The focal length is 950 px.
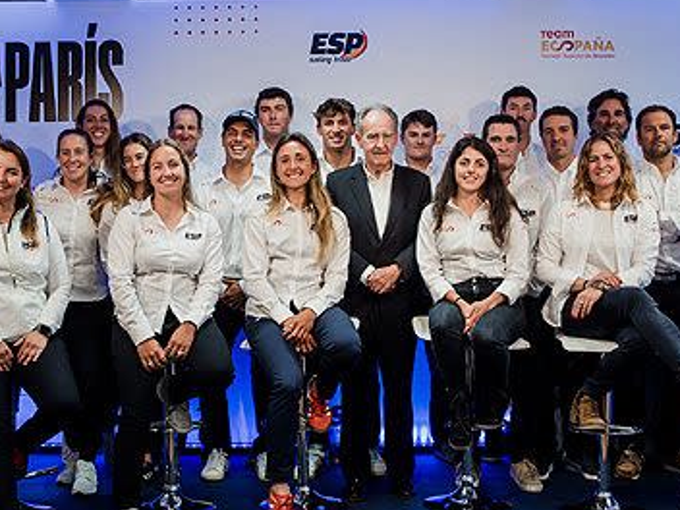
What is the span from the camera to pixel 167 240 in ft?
12.2

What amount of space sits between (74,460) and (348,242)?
1.68 metres

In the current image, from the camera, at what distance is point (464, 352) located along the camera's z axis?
3732 mm

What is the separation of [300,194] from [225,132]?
1054 millimetres

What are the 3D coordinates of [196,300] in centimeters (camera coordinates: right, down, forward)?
(-56, 18, 369)

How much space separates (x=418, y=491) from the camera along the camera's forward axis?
165 inches

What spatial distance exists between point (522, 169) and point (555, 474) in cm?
171

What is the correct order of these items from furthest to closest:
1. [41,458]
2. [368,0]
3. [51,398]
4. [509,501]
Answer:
1. [368,0]
2. [41,458]
3. [509,501]
4. [51,398]

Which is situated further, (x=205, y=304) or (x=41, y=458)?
(x=41, y=458)

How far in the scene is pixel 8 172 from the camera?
3.49 m

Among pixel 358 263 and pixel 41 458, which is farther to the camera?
pixel 41 458

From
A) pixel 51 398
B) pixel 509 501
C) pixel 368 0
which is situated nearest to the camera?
pixel 51 398

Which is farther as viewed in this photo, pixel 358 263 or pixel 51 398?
pixel 358 263

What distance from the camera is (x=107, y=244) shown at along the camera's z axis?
13.2 feet

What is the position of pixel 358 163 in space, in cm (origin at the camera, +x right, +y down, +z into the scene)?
(8, -41, 425)

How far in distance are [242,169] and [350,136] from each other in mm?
706

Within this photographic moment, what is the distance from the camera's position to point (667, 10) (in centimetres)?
594

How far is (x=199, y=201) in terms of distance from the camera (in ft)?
14.7

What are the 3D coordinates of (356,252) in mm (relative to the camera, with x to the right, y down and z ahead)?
(69, -12, 4104)

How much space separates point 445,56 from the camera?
5.92 meters

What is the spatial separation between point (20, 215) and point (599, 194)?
7.73 feet

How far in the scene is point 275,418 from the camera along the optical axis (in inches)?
140

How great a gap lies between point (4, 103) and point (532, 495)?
154 inches
